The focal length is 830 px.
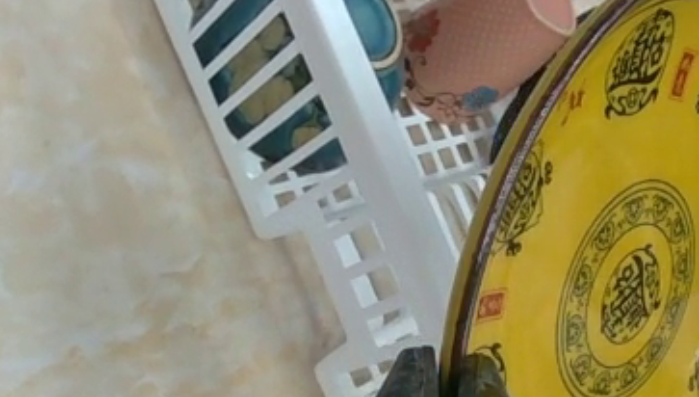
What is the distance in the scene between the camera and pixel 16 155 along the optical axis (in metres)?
0.395

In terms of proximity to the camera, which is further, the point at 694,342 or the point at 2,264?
the point at 2,264

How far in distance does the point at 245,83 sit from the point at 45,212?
0.109m

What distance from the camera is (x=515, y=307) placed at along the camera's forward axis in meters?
0.159

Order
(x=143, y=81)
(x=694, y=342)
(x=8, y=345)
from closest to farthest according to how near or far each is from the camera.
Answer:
(x=694, y=342) < (x=8, y=345) < (x=143, y=81)

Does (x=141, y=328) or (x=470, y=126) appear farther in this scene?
(x=470, y=126)

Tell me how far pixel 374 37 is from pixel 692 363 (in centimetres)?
28.2

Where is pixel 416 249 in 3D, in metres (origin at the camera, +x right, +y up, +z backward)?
(0.027, -0.020, -0.326)

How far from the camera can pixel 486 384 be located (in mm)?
120

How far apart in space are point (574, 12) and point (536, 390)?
394mm

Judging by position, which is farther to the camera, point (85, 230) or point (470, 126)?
point (470, 126)

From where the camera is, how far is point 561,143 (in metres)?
0.157

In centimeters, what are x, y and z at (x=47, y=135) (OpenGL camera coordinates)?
(-13.9, 2.8, -40.7)

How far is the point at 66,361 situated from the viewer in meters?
0.374

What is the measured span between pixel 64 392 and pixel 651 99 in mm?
289

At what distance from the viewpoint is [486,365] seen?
5.14 inches

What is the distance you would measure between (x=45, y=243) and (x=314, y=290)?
0.472ft

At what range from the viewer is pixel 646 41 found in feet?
0.542

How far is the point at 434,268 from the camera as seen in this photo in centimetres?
32.4

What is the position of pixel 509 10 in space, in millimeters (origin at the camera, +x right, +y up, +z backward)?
(96, 111, -495)

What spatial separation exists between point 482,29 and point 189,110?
180mm

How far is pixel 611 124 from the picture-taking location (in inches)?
6.59

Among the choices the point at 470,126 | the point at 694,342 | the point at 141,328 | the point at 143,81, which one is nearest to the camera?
the point at 694,342
